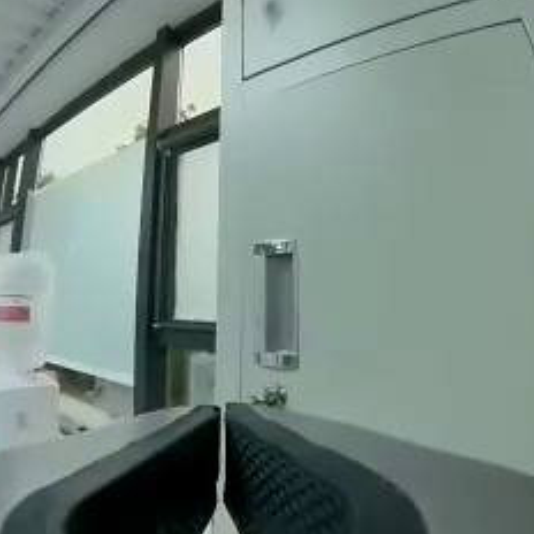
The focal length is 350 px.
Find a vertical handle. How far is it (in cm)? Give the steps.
Pixel: (279, 254)
Edge pixels: (275, 240), (277, 369)
Apparent size = √((277 − 275)² + (369 − 240)²) = 129 px
True size ≈ 10.9 cm
Depth = focal length × true size / apparent size = 350 × 10.9 / 129 = 29.6 cm
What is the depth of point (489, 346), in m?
0.186
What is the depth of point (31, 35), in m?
2.066
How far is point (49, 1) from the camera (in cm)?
179.5
